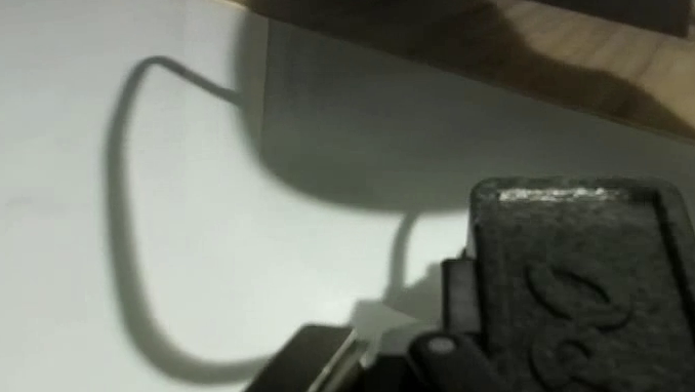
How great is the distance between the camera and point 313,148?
1.338ft

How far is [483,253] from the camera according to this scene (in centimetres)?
15.6

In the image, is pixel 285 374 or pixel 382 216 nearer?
pixel 285 374

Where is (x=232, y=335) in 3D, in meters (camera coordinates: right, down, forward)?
(-0.039, 0.048, 0.269)

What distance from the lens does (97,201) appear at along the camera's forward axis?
1.103ft

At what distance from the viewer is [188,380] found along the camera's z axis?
0.247m

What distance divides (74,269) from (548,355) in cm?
20.7

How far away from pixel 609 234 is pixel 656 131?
375mm

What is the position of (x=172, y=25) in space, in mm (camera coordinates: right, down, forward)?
(-120, -119, 559)

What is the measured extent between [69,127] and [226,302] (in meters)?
0.161

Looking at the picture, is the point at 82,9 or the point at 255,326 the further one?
the point at 82,9

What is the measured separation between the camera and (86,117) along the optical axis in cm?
40.9

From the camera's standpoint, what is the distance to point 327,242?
1.075ft

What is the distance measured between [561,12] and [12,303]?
628mm

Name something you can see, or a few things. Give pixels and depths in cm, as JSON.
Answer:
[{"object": "black whiteboard eraser", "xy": [603, 326], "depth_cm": 13.9}]

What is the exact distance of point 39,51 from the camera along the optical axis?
1.587ft

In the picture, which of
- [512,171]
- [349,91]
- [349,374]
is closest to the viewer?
[349,374]

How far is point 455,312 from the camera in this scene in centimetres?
13.6
